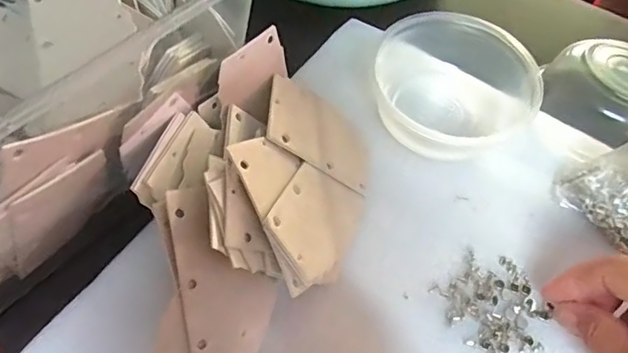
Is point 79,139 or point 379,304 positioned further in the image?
point 379,304

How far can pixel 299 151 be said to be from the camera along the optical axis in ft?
0.990

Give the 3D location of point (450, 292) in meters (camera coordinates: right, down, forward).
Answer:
(0.082, 0.069, 0.305)

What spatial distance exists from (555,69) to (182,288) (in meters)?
0.310

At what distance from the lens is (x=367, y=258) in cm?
31.1

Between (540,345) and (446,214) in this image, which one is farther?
(446,214)

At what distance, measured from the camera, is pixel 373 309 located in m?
0.295

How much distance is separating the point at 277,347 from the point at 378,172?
0.442 feet

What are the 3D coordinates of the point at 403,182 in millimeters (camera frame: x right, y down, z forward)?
(61, 4, 347)

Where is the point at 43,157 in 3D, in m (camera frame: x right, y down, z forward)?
(-0.122, -0.009, 0.229)

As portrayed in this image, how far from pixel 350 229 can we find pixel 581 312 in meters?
0.133

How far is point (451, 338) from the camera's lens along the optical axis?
0.951 feet

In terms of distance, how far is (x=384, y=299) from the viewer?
0.299 meters

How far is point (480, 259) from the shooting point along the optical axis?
1.044 ft

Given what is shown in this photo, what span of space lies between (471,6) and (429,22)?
186mm

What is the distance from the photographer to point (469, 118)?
380 millimetres

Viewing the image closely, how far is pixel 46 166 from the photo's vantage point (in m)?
0.233

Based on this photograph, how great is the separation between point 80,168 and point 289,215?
0.350 feet

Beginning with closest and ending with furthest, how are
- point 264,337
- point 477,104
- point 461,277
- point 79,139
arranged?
point 79,139 → point 264,337 → point 461,277 → point 477,104

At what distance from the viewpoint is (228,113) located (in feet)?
0.972

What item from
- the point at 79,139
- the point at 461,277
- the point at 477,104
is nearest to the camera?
the point at 79,139

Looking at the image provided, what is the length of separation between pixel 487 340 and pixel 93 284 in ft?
0.746
